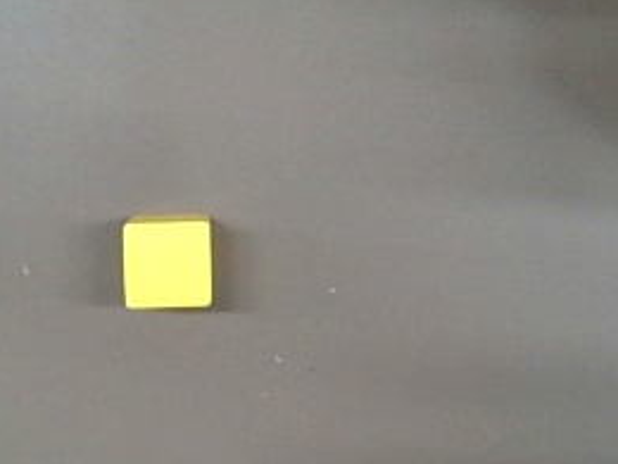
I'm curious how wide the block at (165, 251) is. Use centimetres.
Approximately 4.9 cm
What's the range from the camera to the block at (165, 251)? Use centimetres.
Approximately 52.5 cm
